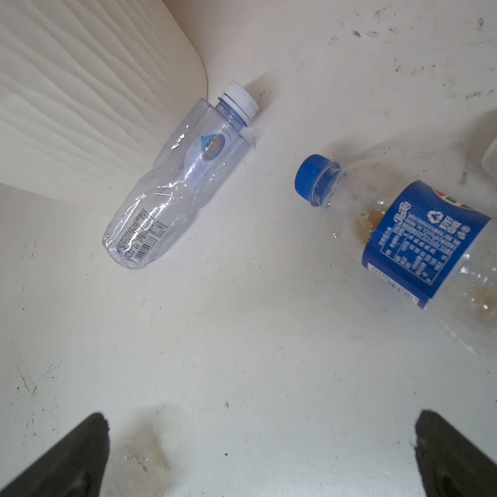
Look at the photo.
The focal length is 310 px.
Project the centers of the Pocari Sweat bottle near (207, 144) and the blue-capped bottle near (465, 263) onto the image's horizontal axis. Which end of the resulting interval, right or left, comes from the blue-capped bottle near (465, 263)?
Right.
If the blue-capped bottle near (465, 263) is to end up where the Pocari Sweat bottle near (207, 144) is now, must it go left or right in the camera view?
Left.
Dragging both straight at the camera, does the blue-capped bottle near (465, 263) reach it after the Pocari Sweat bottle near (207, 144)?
No.
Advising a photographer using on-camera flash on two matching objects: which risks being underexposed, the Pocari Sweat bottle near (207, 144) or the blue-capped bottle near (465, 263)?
The Pocari Sweat bottle.
